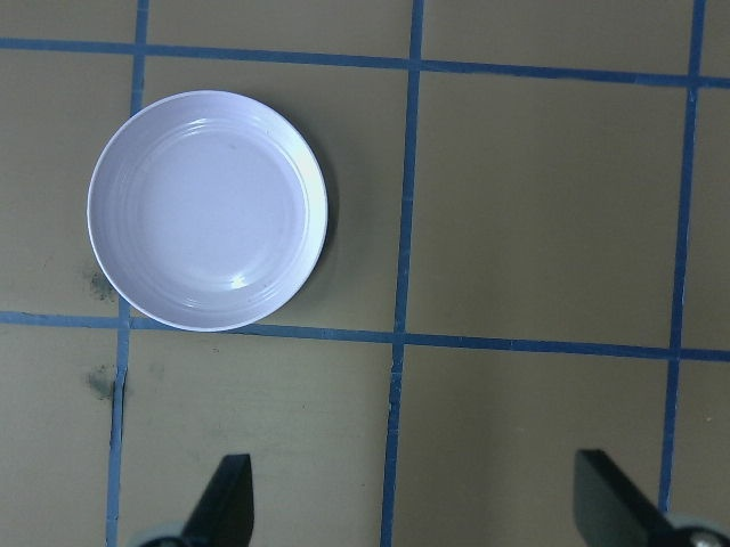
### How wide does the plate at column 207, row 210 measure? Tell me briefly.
I'd estimate 197 mm.

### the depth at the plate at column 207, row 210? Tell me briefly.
It's about 455 mm away.

